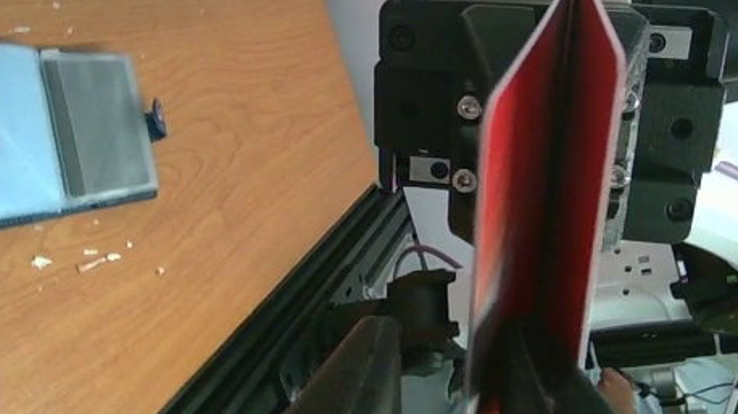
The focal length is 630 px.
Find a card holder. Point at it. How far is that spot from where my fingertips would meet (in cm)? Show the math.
Where the fingertips would meet: at (446, 355), depth ≈ 9.5 cm
Card holder: at (41, 134), depth ≈ 35.9 cm
Ahead = object depth - fingertip depth = 35.9 - 9.5 = 26.4 cm
Right of the fingertips ≈ -23.0 cm
Down from the fingertips ≈ -2.9 cm
Straight-line distance = sqrt(ahead^2 + right^2 + down^2) = sqrt(26.4^2 + (-23.0)^2 + (-2.9)^2) = 35.1 cm
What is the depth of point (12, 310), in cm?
33.3
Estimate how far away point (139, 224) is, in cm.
43.3
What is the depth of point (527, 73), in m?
0.077
